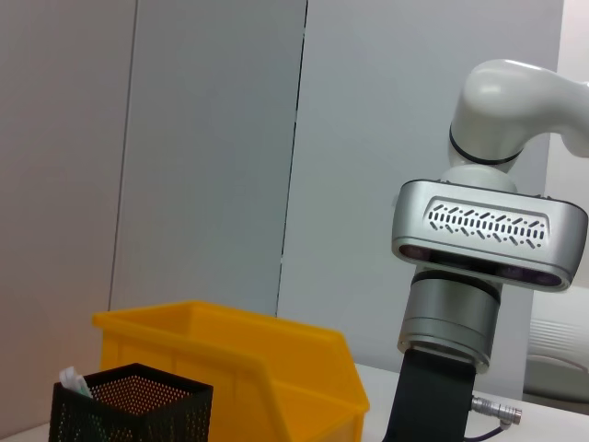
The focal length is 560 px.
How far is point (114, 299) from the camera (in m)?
0.621
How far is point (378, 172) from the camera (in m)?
0.917
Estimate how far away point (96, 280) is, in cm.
59.4
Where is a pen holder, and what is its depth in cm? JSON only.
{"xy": [140, 402], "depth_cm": 39.9}
